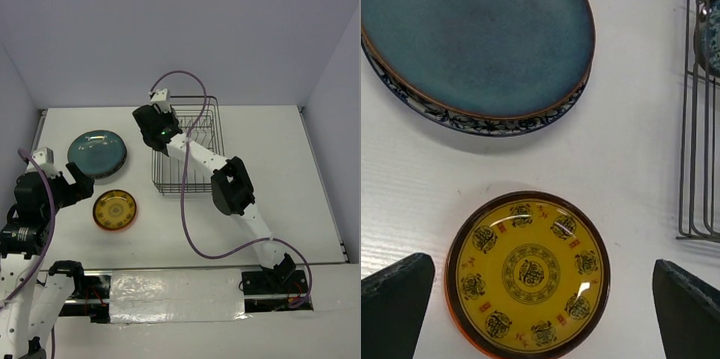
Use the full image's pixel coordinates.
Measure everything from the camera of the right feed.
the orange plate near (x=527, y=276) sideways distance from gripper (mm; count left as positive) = 22
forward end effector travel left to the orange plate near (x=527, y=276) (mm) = 112
